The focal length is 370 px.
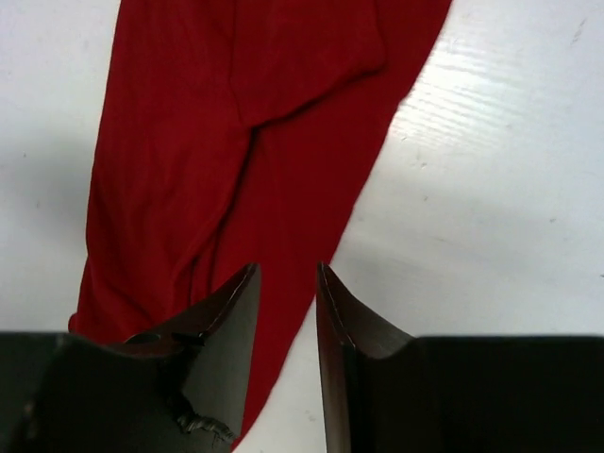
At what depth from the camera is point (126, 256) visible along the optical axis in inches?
12.64

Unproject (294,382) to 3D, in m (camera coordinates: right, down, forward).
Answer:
(-0.006, 0.131, 0.321)

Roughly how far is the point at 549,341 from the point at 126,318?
0.356 metres

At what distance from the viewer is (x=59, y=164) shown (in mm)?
325

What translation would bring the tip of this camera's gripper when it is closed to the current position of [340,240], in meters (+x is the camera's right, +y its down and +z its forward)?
(0.035, -0.011, 0.131)

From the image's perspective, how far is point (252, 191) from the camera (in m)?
0.279

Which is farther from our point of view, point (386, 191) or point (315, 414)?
point (315, 414)

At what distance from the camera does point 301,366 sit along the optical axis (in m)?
0.316

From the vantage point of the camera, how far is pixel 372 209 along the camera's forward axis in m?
0.269

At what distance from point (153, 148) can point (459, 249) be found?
0.242 metres

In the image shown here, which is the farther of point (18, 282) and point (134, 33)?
point (18, 282)

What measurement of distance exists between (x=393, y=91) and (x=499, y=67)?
6.6 centimetres

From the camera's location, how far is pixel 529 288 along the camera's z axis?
256 millimetres

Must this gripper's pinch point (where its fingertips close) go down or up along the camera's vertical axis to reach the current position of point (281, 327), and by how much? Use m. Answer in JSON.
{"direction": "down", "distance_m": 0.061}

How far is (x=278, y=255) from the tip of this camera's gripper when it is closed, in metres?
0.138

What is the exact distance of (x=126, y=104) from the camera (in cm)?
28.7

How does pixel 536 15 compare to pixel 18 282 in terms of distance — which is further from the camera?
pixel 18 282

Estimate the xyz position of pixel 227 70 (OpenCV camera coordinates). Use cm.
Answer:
(-5.3, -11.6, 26.4)

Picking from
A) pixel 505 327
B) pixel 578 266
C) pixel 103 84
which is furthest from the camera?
pixel 103 84

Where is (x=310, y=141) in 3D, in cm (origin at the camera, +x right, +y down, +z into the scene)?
(0.6, -6.5, 26.3)

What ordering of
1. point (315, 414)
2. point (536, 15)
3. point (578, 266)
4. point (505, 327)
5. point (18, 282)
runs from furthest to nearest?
point (18, 282), point (315, 414), point (505, 327), point (578, 266), point (536, 15)

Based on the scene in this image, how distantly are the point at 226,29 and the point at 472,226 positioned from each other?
0.221 metres

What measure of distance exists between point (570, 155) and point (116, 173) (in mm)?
330

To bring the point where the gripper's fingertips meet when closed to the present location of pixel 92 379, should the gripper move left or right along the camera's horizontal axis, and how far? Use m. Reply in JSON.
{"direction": "left", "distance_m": 0.016}

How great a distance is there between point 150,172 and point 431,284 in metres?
0.234

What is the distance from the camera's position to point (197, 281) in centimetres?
30.8

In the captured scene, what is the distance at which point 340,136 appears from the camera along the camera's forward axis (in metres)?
0.258
